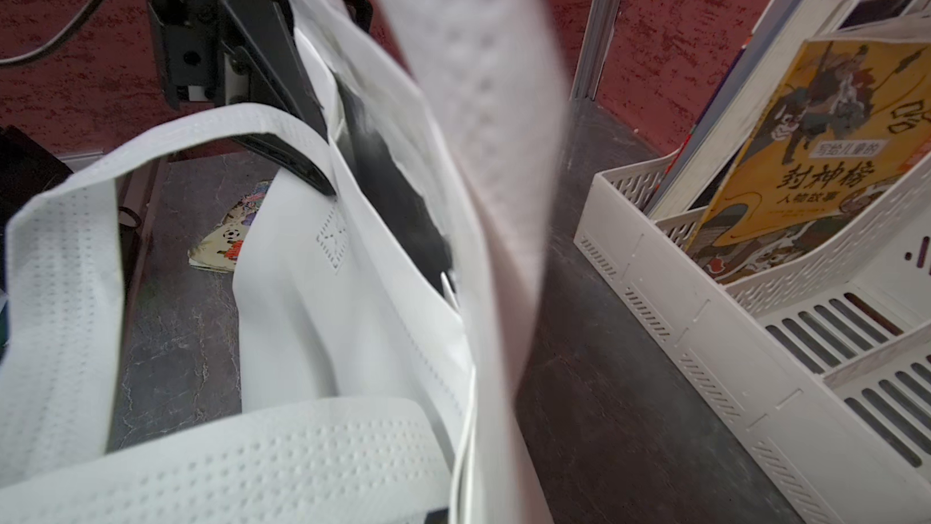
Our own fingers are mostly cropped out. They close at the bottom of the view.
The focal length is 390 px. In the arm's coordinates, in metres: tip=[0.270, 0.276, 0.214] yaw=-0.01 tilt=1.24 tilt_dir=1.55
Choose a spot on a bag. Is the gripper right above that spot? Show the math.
Bag: at (291, 493)
Where the gripper would land: (457, 514)
Error right in the image ≈ -0.035 m
Error up in the image ≈ -0.002 m
Image right, in the arm's axes = (cos(yaw), sin(yaw)) = (cos(-0.01), sin(-0.01)) = (1.000, -0.010)
Image up, in the arm's axes = (-sin(yaw), cos(yaw)) = (0.010, 1.000)
Move = error right × image right + error up × image up = -0.035 × (1.000, -0.010) + (-0.002) × (0.010, 1.000) = (-0.035, -0.002) m
Goal = tip + move = (0.270, 0.276) + (-0.035, -0.002) = (0.235, 0.274) m
Length of the move = √((-0.035)² + (-0.002)²) = 0.035 m
Lined up (within 0.02 m)? 0.035 ≥ 0.02, so no
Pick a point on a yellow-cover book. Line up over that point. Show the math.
Yellow-cover book: at (871, 98)
Where the gripper would land: (457, 514)
Error right in the image ≈ 0.276 m
Error up in the image ≈ 0.239 m
Image right, in the arm's axes = (cos(yaw), sin(yaw)) = (cos(-0.01), sin(-0.01)) = (1.000, -0.010)
Image up, in the arm's axes = (-sin(yaw), cos(yaw)) = (0.010, 1.000)
Move = error right × image right + error up × image up = 0.276 × (1.000, -0.010) + 0.239 × (0.010, 1.000) = (0.278, 0.236) m
Goal = tip + move = (0.270, 0.276) + (0.278, 0.236) = (0.548, 0.512) m
Length of the move = √(0.278² + 0.236²) = 0.365 m
Already lined up (within 0.02 m)? 0.365 ≥ 0.02, so no
